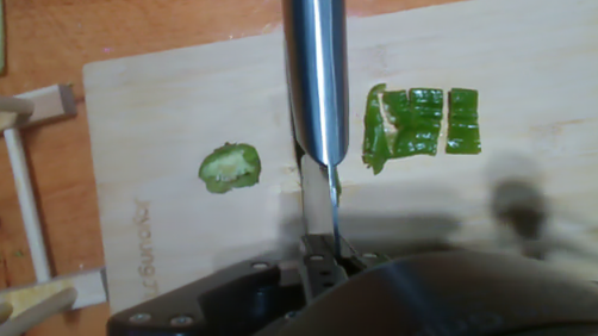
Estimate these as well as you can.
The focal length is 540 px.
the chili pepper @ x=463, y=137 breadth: 1.5 cm
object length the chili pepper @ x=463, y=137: 3.5 cm
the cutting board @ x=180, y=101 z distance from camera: 31.9 cm
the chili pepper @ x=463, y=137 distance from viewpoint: 29.5 cm
